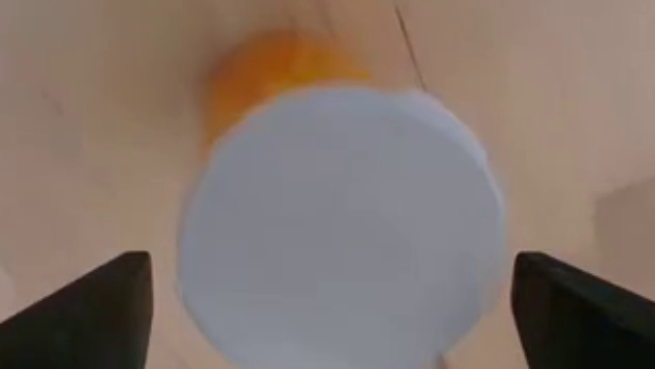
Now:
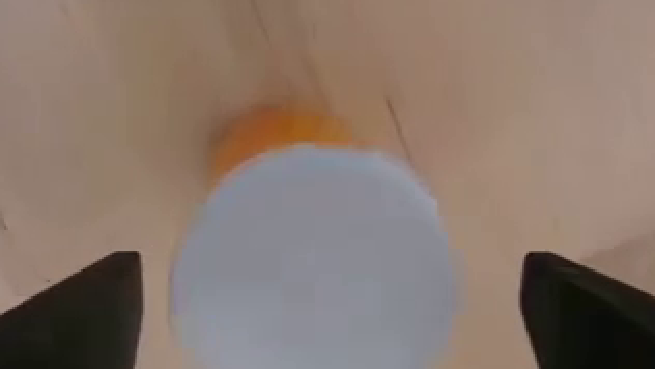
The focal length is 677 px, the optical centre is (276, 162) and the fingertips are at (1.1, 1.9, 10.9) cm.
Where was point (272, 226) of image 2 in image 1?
[291, 187]
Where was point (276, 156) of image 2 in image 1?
[296, 102]
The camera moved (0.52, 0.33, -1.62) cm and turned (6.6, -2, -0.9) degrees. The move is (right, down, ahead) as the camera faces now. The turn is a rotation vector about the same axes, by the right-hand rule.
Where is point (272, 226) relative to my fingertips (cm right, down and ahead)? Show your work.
Match in image 1: (291, 187)
Lens distortion: small
Corrected for the turn = (291, 187) rotated by (-6.6, 2, 0.9) degrees = (314, 266)
Parallax in x = 314 - 272 = 42 px
Pixels from centre = 314 - 276 = 38 px
Depth = (focal length * move right - pixels from centre * move ahead) / parallax = (677 * 0.52 - 38 * (-1.62)) / 42 = (352.04 - (-61.56)) / 42 = 413.6 / 42 = 9.8 cm
Right of the camera = (x - centre x) * depth / focal length = (272 - 276) * 9.8 / 677 = -0.1 cm
Down from the camera = (y - centre y) * depth / focal length = (226 - 162) * 9.8 / 677 = 0.9 cm
Offset = (right, down, depth) - fingertips = (-0.1, 0.9, 9.8) - (1.1, 1.9, 10.9) = (-1.2, -1.0, -1.1) cm
Would the fingertips close on that exact spot? maybe
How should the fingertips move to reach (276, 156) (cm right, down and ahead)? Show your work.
Match in image 1: (296, 102)
Lens distortion: small
Corrected for the turn = (296, 102) rotated by (-6.6, 2, 0.9) degrees = (320, 181)
Parallax in x = 320 - 276 = 44 px
Pixels from centre = 320 - 276 = 44 px
Depth = (focal length * move right - pixels from centre * move ahead) / parallax = (677 * 0.52 - 44 * (-1.62)) / 44 = (352.04 - (-71.28)) / 44 = 423.32 / 44 = 9.6 cm
Right of the camera = (x - centre x) * depth / focal length = (276 - 276) * 9.6 / 677 = 0.0 cm
Down from the camera = (y - centre y) * depth / focal length = (156 - 162) * 9.6 / 677 = -0.1 cm
Offset = (right, down, depth) - fingertips = (0.0, -0.1, 9.6) - (1.1, 1.9, 10.9) = (-1.1, -2.0, -1.3) cm
Would the fingertips close on that exact spot? no
